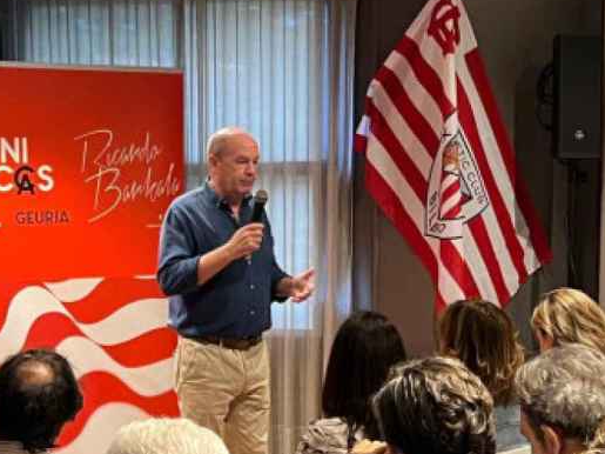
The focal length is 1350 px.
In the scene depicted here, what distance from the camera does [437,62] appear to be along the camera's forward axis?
5506 mm

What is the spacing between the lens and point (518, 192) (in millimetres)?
5822

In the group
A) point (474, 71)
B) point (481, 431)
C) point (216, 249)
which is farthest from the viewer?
point (474, 71)

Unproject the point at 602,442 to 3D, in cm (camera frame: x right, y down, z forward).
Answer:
(44, 31, 195)

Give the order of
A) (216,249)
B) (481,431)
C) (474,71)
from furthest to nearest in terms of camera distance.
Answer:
(474,71) > (216,249) > (481,431)

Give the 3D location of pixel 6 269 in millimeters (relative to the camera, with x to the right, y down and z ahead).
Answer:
(-1182, 171, 5382)

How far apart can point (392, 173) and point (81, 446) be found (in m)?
1.73

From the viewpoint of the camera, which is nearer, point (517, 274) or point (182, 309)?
point (182, 309)

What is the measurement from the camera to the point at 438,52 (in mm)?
5496

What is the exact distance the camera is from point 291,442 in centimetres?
619

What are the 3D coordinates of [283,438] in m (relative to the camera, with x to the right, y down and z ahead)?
(-0.09, 0.97, 6.20)

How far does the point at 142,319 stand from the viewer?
18.9 feet

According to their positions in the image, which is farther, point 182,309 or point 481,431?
point 182,309

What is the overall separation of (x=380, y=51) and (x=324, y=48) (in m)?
0.27

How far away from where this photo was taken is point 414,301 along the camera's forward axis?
5862 mm

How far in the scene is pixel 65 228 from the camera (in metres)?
5.53

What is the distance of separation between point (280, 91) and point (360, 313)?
2873 mm

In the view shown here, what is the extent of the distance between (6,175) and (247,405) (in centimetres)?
138

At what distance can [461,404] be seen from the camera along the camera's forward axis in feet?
7.66

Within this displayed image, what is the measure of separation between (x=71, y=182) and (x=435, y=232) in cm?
151

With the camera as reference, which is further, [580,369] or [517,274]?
[517,274]

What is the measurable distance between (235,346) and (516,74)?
1.92 metres

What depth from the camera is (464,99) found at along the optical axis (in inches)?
220
